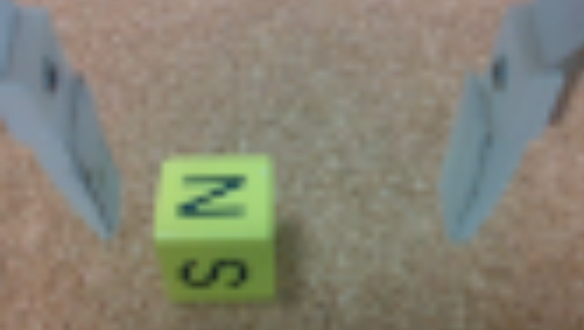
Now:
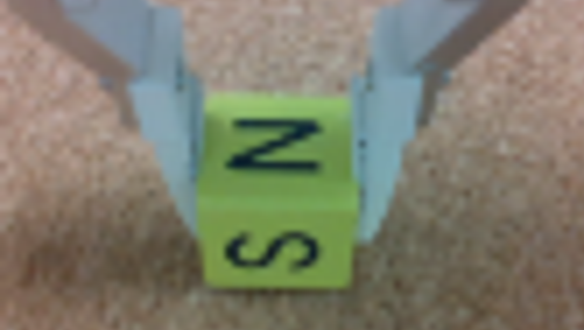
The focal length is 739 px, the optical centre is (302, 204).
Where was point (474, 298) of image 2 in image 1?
[386, 297]
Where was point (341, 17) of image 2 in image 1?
[299, 79]
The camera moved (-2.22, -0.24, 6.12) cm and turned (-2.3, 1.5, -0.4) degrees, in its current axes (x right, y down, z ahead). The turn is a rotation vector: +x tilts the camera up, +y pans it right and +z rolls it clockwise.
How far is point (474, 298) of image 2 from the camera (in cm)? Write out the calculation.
In image 1: (386, 297)
Lens distortion: small
Corrected for the turn = (386, 297) rotated by (2.3, -1.5, 0.4) degrees = (366, 267)
Disparity in x = 366 - 474 = -108 px
Pixels from centre = 366 - 302 = 64 px
Depth = (focal length * move right - pixels from centre * move ahead) / disparity = (739 * (-2.22) - 64 * 6.12) / (-108) = (-1640.58 - 391.68) / (-108) = -2032.26 / (-108) = 18.8 cm
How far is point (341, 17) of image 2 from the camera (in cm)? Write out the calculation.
In image 1: (299, 79)
Lens distortion: small
Corrected for the turn = (299, 79) rotated by (2.3, -1.5, 0.4) degrees = (281, 48)
Disparity in x = 281 - 341 = -60 px
Pixels from centre = 281 - 302 = -21 px
Depth = (focal length * move right - pixels from centre * move ahead) / disparity = (739 * (-2.22) - (-21) * 6.12) / (-60) = (-1640.58 - (-128.52)) / (-60) = -1512.06 / (-60) = 25.2 cm
